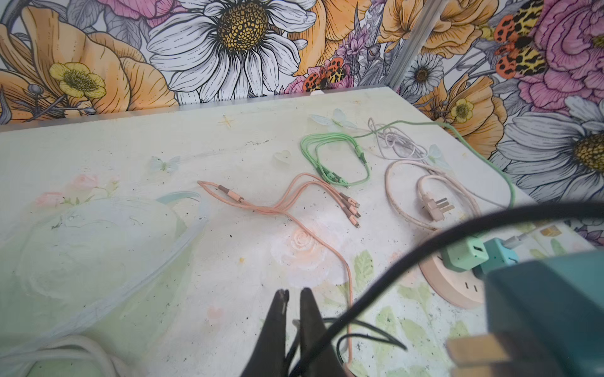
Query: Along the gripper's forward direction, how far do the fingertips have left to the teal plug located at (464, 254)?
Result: approx. 13.7 centimeters
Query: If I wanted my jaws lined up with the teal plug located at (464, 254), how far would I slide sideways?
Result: 21.8 centimeters right
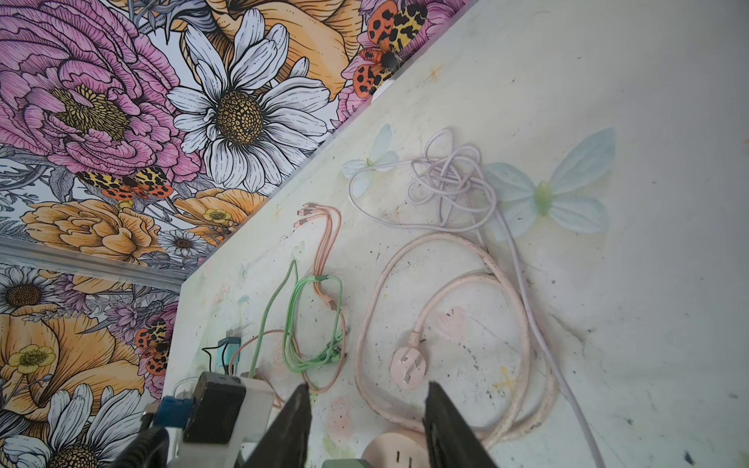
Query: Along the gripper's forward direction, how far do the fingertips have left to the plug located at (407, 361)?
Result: approx. 11.7 centimeters
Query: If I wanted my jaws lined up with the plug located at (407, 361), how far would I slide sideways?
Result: 4.1 centimeters right
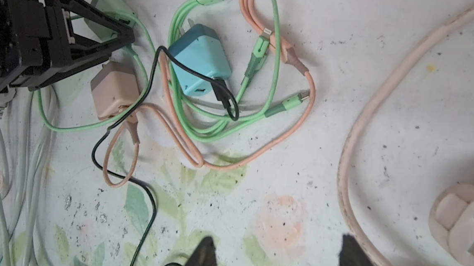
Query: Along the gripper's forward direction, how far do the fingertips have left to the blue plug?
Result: approx. 15.6 centimeters
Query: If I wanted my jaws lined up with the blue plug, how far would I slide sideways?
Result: 6.2 centimeters left
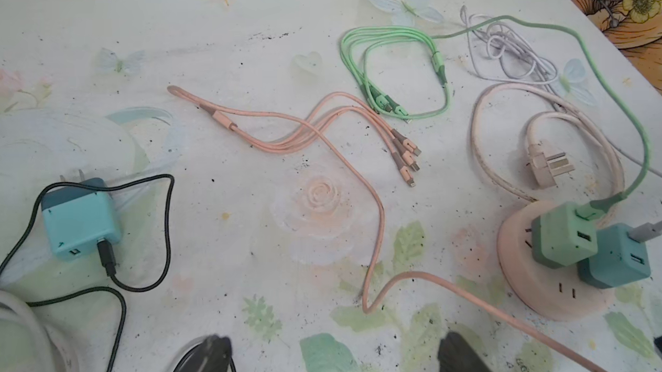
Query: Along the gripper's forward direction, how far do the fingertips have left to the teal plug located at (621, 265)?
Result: approx. 15.3 centimeters
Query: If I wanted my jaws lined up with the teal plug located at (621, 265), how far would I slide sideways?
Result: 23.5 centimeters right
